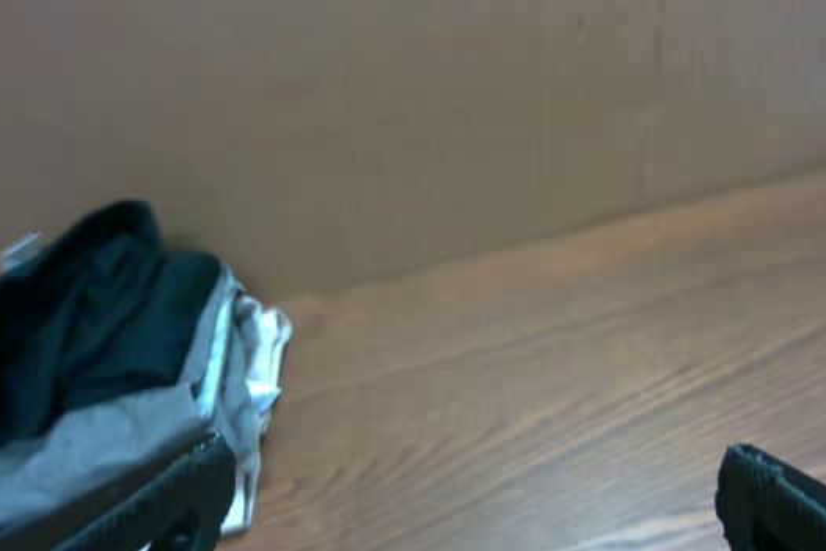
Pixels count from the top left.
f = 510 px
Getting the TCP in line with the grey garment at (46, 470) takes 29.5 centimetres to the left and 19.4 centimetres down.
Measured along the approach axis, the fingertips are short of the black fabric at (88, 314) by 27.0 centimetres.
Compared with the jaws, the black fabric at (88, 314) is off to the left.
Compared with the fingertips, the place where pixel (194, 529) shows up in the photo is lower.
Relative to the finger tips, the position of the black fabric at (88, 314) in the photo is higher.
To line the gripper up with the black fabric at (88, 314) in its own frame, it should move 30.3 centimetres to the left and 12.2 centimetres down.
